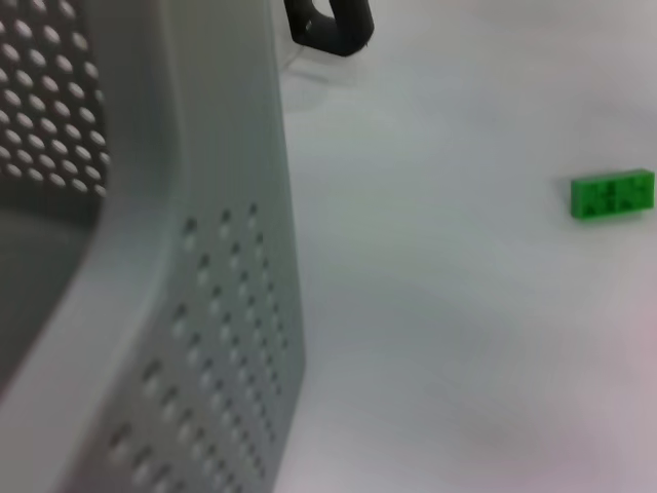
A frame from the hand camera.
Input: Quick one: depth of the point at <562, 141>? Give it in centimetres. A rough figure will do.
Output: 29cm.
Input: Depth estimate for the point at <406, 467>, please. Give it in centimetres. A rough figure will do.
Output: 21cm.
Input: Is the point at <600, 44> farther from the camera than the point at <291, 434>, or is it the other way around?
Output: The point at <600, 44>.
Input: Depth reading at the point at <268, 384>? Give it in centimetres. A rough figure will do.
Output: 17cm.
